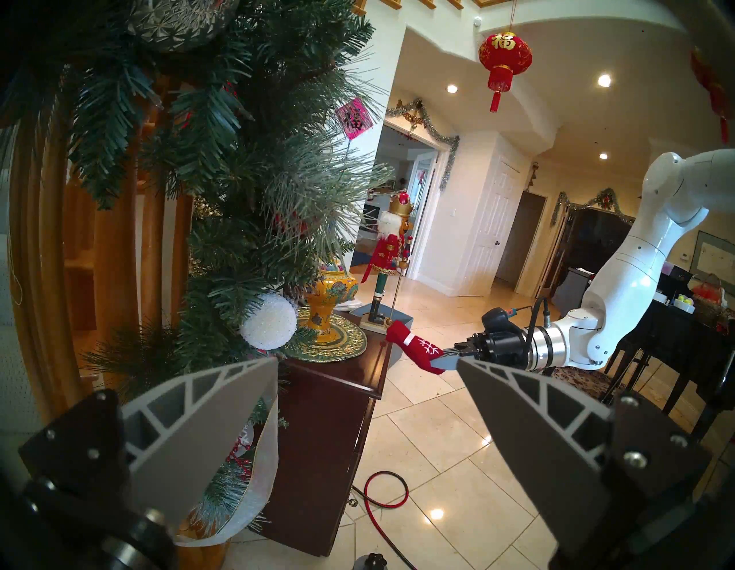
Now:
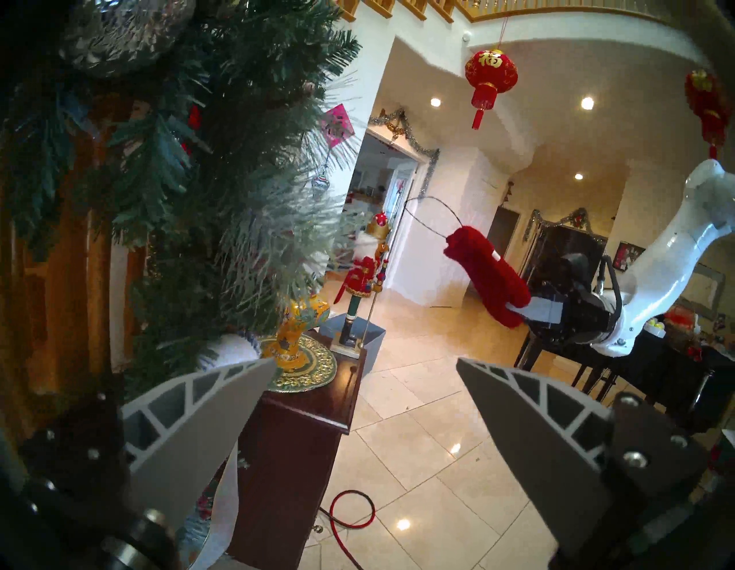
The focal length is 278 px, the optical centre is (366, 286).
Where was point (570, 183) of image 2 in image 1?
[594, 163]
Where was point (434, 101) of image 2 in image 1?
[451, 88]
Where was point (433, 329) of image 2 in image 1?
[461, 318]
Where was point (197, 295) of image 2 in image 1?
[243, 248]
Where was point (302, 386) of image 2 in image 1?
[335, 356]
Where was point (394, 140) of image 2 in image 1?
[413, 130]
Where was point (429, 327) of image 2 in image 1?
[456, 316]
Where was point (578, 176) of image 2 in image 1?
[602, 156]
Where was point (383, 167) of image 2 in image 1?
[403, 159]
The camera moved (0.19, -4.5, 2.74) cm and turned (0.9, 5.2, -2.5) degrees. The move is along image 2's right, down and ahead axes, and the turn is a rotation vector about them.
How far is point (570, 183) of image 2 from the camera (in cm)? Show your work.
Same point in image 1: (594, 163)
Lens distortion: too large to triangulate
Depth: about 429.6 cm
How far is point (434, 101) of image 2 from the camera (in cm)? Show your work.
Same point in image 1: (451, 88)
Lens distortion: too large to triangulate
Depth: about 280.8 cm
